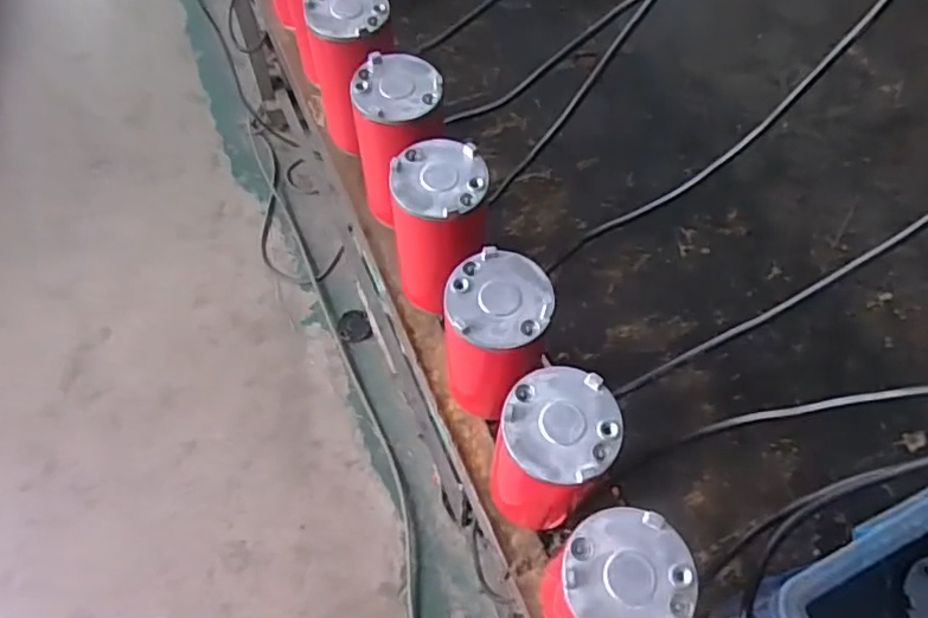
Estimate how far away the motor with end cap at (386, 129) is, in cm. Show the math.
Opposite edges: (389, 53), (389, 227)
Real size ≈ 15.9 cm
Apparent size = 227 - 53 = 174 px
Focal length ≈ 670 px
Depth = focal length · real size / apparent size = 670 · 15.9 / 174 = 61.2 cm
